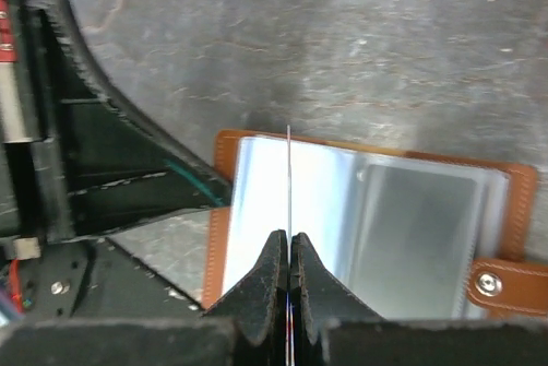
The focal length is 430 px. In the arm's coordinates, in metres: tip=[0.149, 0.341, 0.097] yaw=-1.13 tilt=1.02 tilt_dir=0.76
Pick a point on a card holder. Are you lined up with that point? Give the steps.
Card holder: at (509, 285)
Going straight down, the gripper lands at: (357, 233)
Offset right in the image ≈ 0.069 m
Offset up in the image ≈ -0.020 m
Image right, in the arm's axes = (cos(yaw), sin(yaw)) = (cos(-1.13), sin(-1.13)) = (0.427, -0.904)
Image up, in the arm's axes = (-sin(yaw), cos(yaw)) = (0.904, 0.427)
Move = offset right · image right + offset up · image up = 0.069 · (0.427, -0.904) + (-0.020) · (0.904, 0.427) = (0.011, -0.071) m
Target = tip + move = (0.149, 0.341) + (0.011, -0.071) = (0.160, 0.270) m
Distance to move = √(0.011² + (-0.071)²) = 0.072 m
Lined up (within 0.02 m)? 0.072 ≥ 0.02, so no
